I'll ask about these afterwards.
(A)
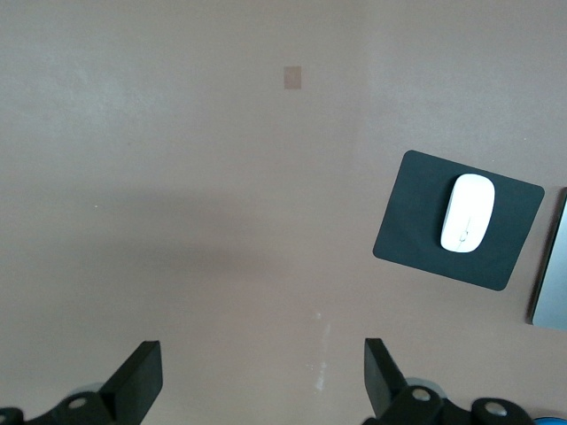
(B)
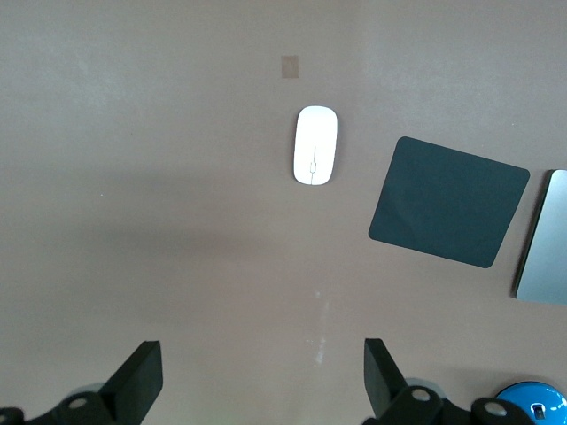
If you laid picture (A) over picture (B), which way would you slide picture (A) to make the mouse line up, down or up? Up.
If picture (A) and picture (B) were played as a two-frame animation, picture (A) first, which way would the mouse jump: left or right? Left.
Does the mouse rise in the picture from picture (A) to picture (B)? Yes.
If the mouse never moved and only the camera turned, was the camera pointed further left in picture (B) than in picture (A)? No.
